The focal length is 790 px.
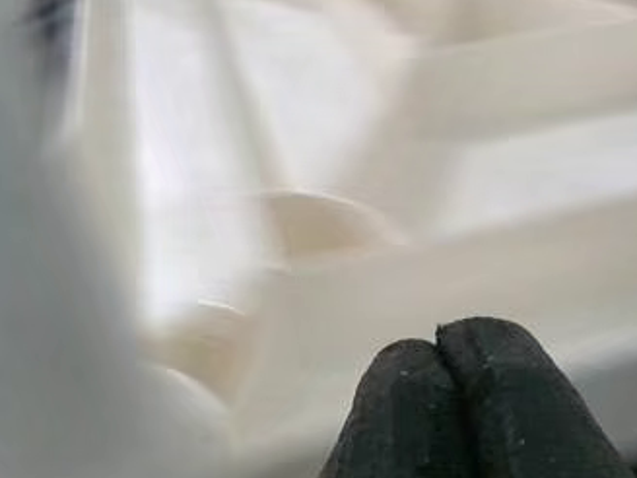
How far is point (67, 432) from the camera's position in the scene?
5.10 inches

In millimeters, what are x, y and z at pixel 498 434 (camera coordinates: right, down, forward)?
(16, 18, 70)

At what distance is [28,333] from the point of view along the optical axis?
120 millimetres

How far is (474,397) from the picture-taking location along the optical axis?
0.077 meters

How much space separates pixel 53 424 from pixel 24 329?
0.018 m

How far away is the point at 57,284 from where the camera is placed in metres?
0.120

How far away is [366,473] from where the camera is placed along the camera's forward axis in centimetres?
6.8

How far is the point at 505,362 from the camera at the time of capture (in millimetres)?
80

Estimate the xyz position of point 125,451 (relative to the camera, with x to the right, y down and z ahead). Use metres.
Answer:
(-0.032, 0.036, 0.136)

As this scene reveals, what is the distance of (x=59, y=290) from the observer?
0.121 m

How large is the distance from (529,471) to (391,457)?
0.46 inches

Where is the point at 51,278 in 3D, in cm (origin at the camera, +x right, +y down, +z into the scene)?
(-3.8, 0.6, 11.9)

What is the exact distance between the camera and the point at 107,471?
0.444 ft

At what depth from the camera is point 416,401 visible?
0.248ft
